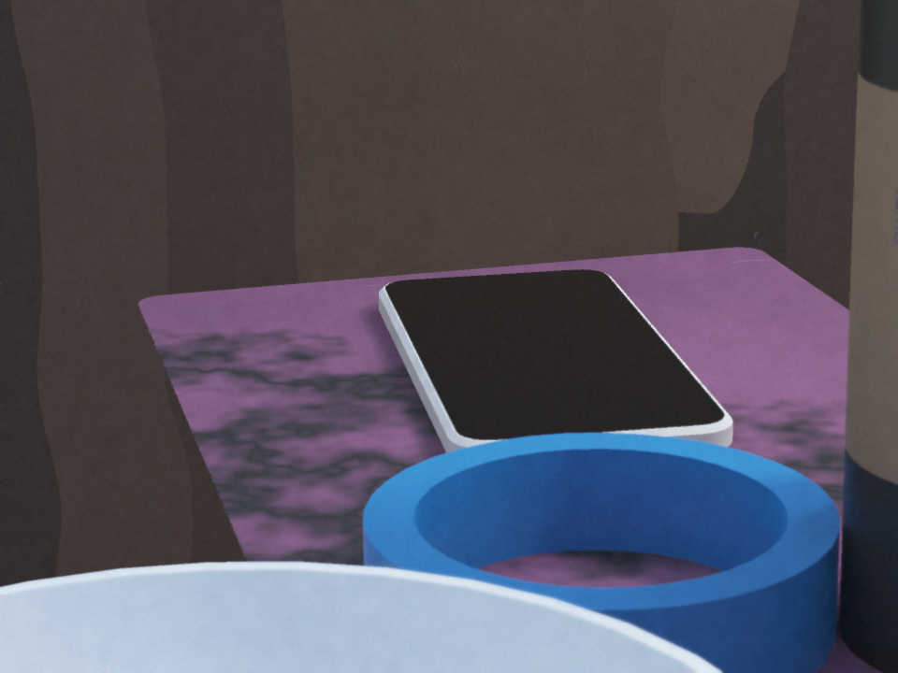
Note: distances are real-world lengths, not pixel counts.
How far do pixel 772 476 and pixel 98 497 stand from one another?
0.410m

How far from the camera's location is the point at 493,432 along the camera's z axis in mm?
567

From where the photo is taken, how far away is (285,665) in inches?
14.99

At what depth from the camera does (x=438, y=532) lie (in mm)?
494

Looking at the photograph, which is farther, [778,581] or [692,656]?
[778,581]

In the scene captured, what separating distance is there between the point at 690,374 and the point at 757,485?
120 millimetres

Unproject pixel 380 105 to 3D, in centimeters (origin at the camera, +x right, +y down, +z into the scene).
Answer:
(-2.4, -8.2, 82.7)

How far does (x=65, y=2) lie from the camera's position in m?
0.795

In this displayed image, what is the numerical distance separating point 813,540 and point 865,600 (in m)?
0.015

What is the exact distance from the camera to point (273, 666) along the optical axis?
1.249ft

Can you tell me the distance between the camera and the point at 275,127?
2.696ft

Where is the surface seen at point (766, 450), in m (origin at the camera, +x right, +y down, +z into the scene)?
(0.079, 0.028, 0.576)

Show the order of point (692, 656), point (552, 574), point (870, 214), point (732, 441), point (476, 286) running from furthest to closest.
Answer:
point (476, 286) → point (732, 441) → point (552, 574) → point (870, 214) → point (692, 656)

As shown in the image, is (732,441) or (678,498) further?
(732,441)

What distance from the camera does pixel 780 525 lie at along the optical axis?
0.479 meters

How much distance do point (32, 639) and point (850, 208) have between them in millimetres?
552

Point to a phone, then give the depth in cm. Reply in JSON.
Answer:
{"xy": [543, 360], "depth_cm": 62.1}

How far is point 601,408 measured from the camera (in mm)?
583
